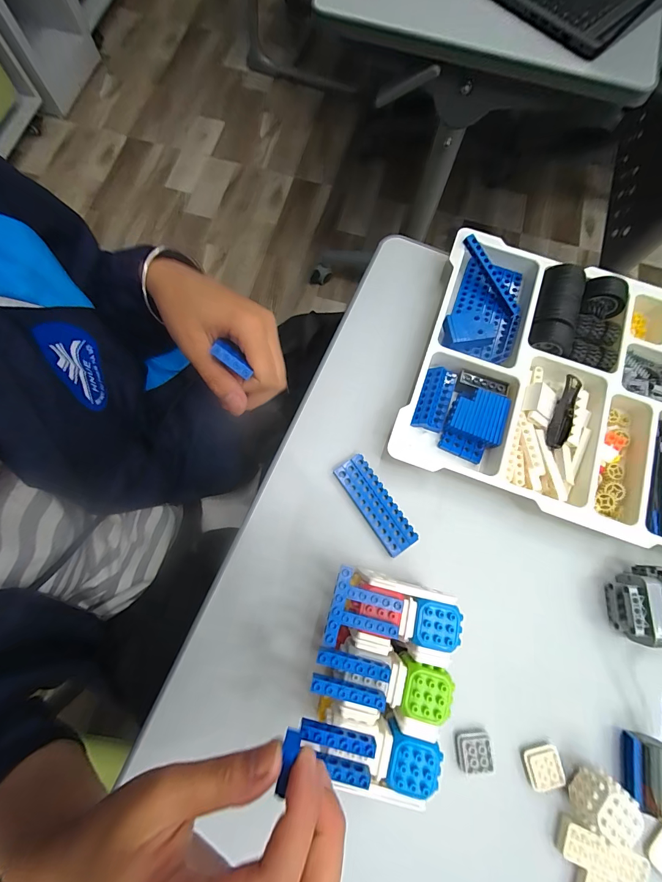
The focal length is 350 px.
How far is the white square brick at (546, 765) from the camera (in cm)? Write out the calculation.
Edges: (536, 744), (549, 792)
Real size ≈ 3.9 cm
Apparent size = √((549 − 536)² + (792 − 744)²) = 50 px
Distance = focal length × real size / apparent size = 350 × 3.9 / 50 = 27.3 cm
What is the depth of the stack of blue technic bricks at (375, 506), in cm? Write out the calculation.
Edges: (345, 460), (406, 550)
Real size ≈ 10.1 cm
Apparent size = √((406 − 345)² + (550 − 460)²) = 109 px
Distance = focal length × real size / apparent size = 350 × 10.1 / 109 = 32.4 cm
